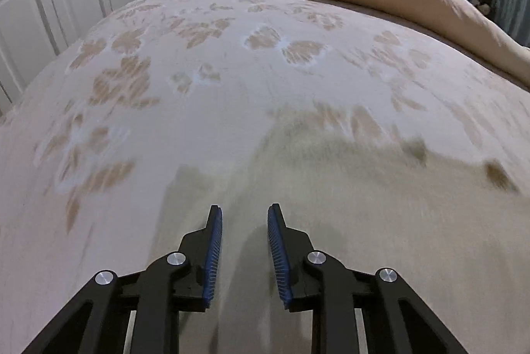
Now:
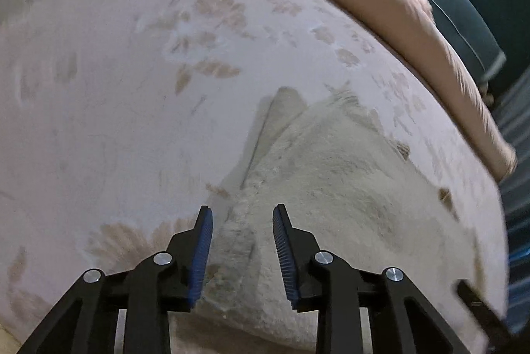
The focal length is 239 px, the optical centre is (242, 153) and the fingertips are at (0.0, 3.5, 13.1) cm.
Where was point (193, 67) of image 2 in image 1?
[81, 187]
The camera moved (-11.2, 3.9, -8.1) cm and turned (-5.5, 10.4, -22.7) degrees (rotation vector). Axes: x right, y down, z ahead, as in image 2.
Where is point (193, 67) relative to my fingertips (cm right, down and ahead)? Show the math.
Same point in image 1: (81, 187)
Lens distortion: too large to triangulate
Depth ≈ 22.0 cm
Right of the camera ≈ -4.8 cm
Down from the camera ≈ -8.5 cm
From the fingertips = (right, down, depth) - fingertips = (-4.8, -8.5, 22.0) - (0.0, 3.5, 13.1) = (-4.8, -12.0, 8.9) cm
If I closed now, would that point be between the fingertips? no
